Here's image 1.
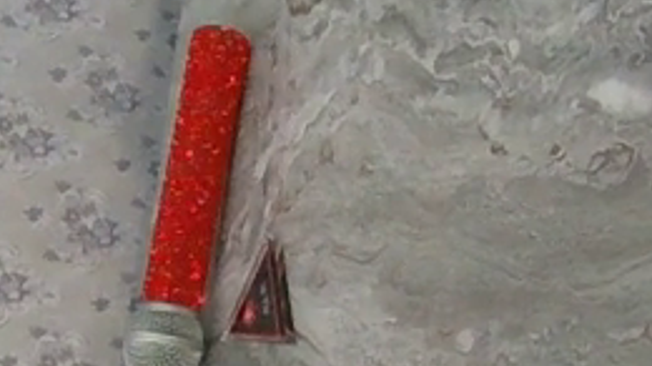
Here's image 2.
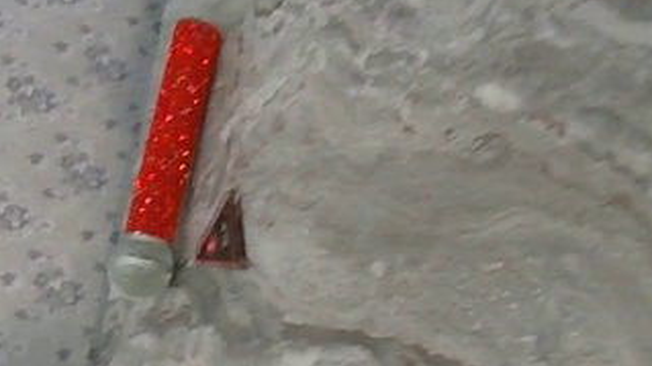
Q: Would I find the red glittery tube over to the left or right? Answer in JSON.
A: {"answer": "left"}
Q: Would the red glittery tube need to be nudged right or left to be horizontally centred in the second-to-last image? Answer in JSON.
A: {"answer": "right"}
